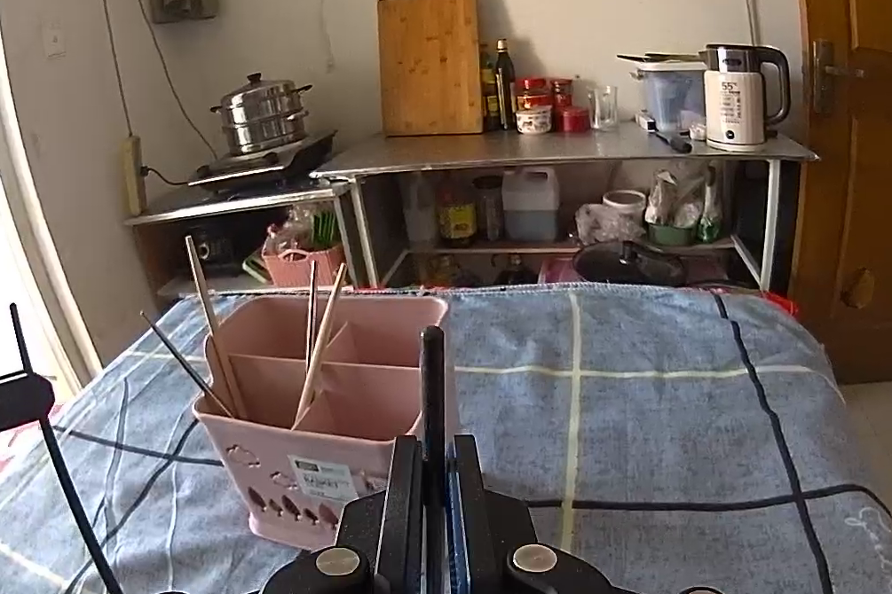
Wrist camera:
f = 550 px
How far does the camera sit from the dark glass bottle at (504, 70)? Estimated at 1.438 metres.
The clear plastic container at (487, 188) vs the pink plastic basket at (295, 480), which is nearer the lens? It looks like the pink plastic basket is nearer.
